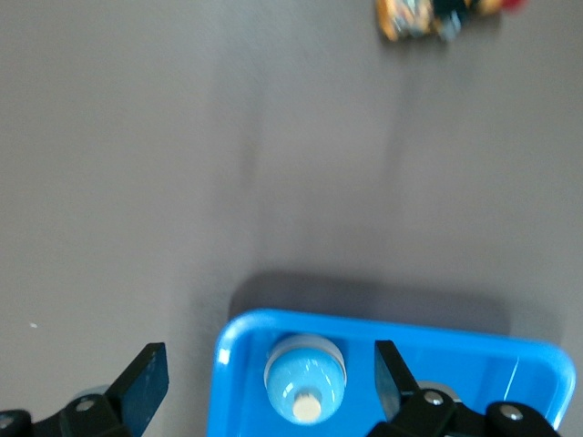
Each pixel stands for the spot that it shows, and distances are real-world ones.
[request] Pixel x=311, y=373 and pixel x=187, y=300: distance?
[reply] Close to 10.6 centimetres.
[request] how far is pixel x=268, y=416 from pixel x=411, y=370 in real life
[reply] Roughly 12.5 centimetres in a straight line.
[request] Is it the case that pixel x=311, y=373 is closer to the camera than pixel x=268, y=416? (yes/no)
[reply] yes
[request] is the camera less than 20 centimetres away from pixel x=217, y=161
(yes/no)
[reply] no
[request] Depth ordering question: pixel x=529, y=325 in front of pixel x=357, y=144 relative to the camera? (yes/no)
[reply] no
